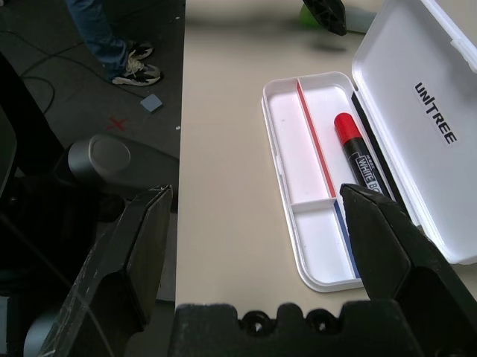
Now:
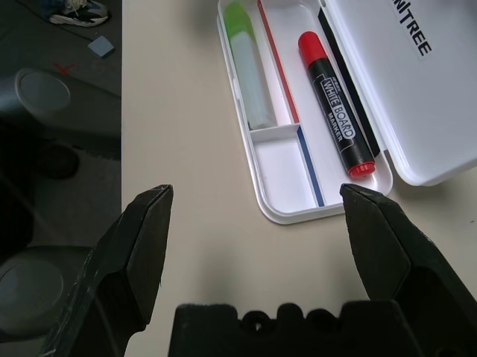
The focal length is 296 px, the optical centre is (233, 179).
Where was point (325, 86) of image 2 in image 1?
[360, 163]
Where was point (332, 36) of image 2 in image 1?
[365, 118]
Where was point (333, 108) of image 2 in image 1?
[368, 183]
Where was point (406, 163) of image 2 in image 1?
[440, 240]
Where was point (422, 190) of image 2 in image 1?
[460, 265]
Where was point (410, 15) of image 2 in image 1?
[435, 108]
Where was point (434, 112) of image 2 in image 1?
[464, 195]
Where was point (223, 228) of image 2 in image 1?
[266, 293]
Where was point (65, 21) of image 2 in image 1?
[124, 82]
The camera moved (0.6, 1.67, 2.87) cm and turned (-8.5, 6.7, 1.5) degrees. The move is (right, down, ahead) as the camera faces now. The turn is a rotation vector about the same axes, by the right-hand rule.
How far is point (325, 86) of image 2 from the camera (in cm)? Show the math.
In image 1: (360, 163)
Lens distortion: small
Corrected for the turn = (360, 163) rotated by (8.5, -6.7, -1.5) degrees = (322, 117)
Shift in y = 117 − 86 = 31 px
Pixels from centre = 117 − 179 = -62 px
Depth = (focal length × move down − pixels from centre × move ahead) / shift = (296 × 1.67 − (-62) × 2.87) / 31 = (494.32 − (-177.94)) / 31 = 672.26 / 31 = 21.7 cm
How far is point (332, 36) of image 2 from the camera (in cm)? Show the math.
In image 1: (365, 118)
Lens distortion: small
Corrected for the turn = (365, 118) rotated by (8.5, -6.7, -1.5) degrees = (328, 71)
Shift in y = 71 − 36 = 35 px
Pixels from centre = 71 − 179 = -108 px
Depth = (focal length × move down − pixels from centre × move ahead) / shift = (296 × 1.67 − (-108) × 2.87) / 35 = (494.32 − (-309.96)) / 35 = 804.28 / 35 = 23.0 cm
